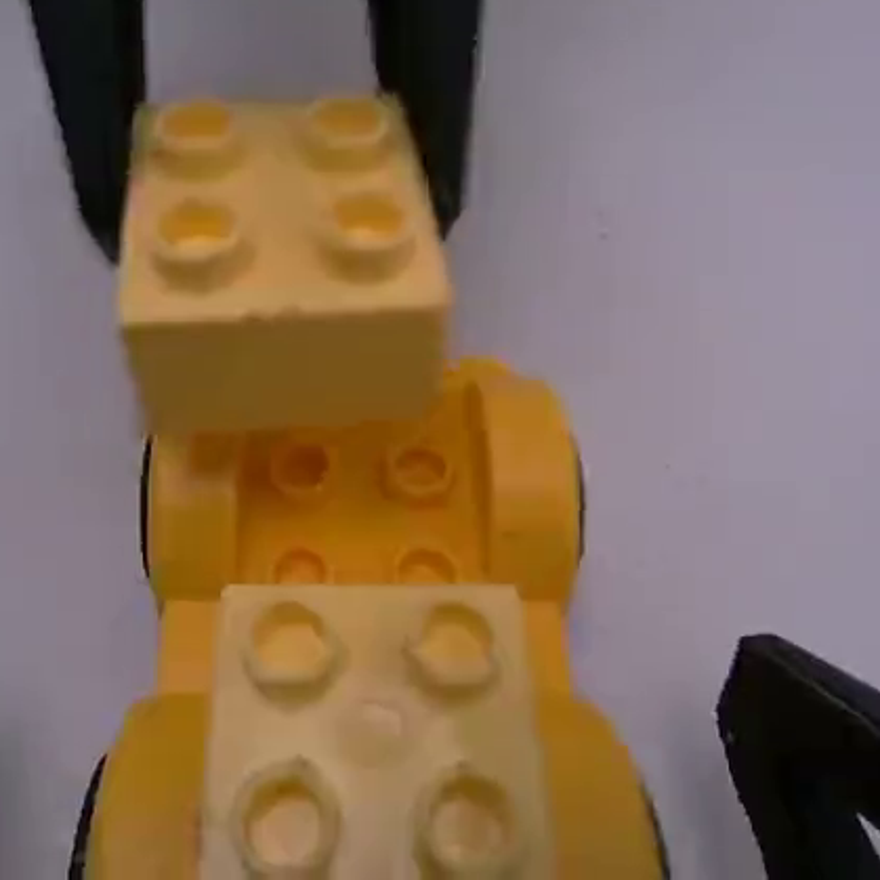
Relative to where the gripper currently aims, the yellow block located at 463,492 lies 1.8 centimeters right and 0.9 centimeters up.
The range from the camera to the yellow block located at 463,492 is 11.5 centimeters.
